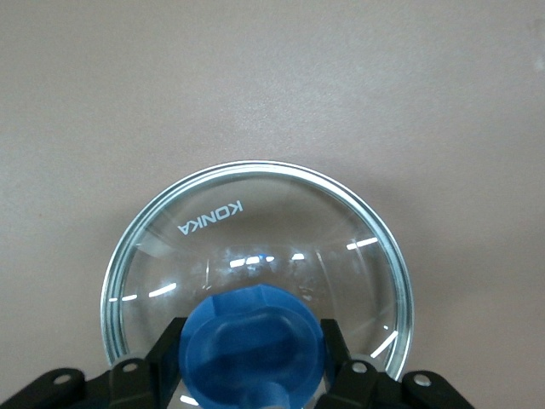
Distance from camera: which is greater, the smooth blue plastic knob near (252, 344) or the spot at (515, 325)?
The spot at (515, 325).

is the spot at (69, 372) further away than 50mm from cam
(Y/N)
Y.

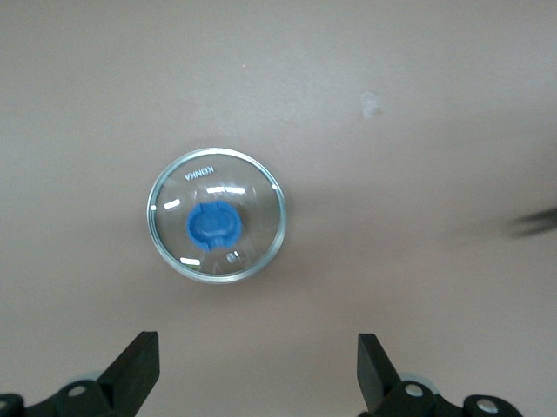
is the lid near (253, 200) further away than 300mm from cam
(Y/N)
Y.

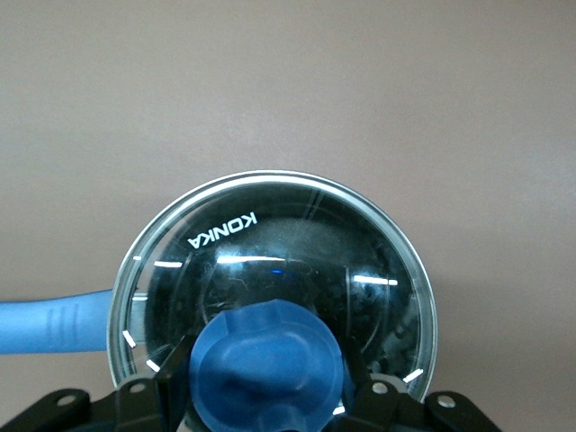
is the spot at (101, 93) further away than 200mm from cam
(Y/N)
Y.

